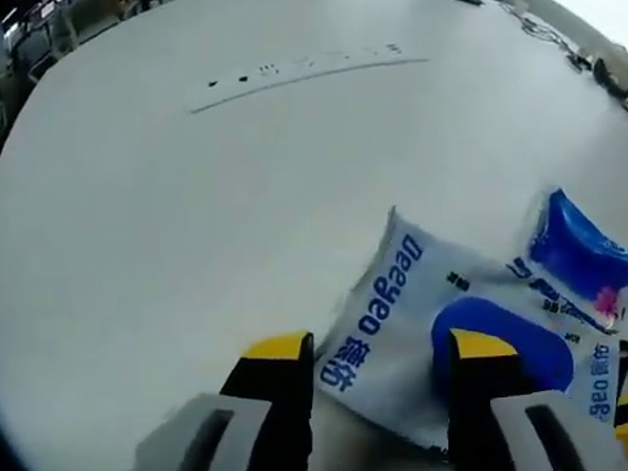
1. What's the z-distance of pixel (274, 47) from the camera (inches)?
11.1
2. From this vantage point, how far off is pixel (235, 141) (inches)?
8.1
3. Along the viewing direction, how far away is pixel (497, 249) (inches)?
6.5
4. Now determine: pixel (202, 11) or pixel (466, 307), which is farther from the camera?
pixel (202, 11)
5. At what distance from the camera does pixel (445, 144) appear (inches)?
8.3
